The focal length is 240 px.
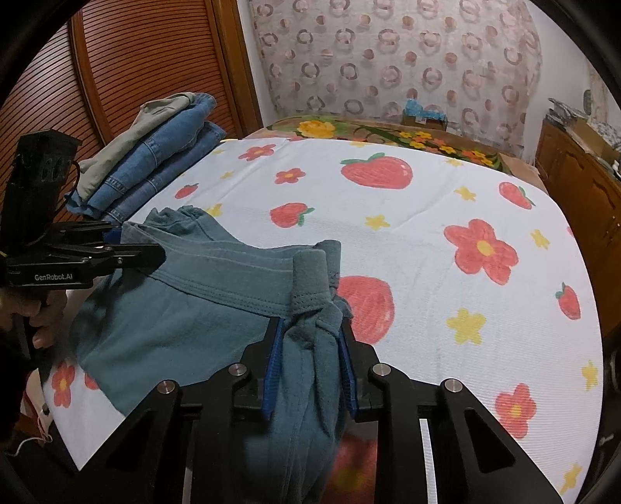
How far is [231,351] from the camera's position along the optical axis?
0.131 meters

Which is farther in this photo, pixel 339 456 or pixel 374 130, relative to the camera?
pixel 374 130

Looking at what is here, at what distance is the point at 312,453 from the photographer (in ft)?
0.282

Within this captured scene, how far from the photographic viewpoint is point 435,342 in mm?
120

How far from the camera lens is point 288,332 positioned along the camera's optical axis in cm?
12.0

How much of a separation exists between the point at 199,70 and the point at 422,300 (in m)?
1.186

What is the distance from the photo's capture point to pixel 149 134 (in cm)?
26.2

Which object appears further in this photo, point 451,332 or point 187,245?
point 187,245

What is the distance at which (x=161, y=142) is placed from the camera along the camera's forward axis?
27.4 centimetres

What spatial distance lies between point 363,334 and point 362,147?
241 mm

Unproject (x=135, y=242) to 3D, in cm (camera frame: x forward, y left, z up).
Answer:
(17.4, 14.6, 2.3)

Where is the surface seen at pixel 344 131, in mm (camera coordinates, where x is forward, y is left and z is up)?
(1072, -180, 674)

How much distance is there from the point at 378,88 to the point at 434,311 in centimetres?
191.5

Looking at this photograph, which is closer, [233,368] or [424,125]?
[233,368]

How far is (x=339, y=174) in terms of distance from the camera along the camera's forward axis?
0.241 metres

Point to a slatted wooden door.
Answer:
(136, 58)

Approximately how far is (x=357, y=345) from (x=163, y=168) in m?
0.358

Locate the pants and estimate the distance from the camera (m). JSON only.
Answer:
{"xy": [186, 322], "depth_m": 0.140}

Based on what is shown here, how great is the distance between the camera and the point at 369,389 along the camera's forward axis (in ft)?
0.243
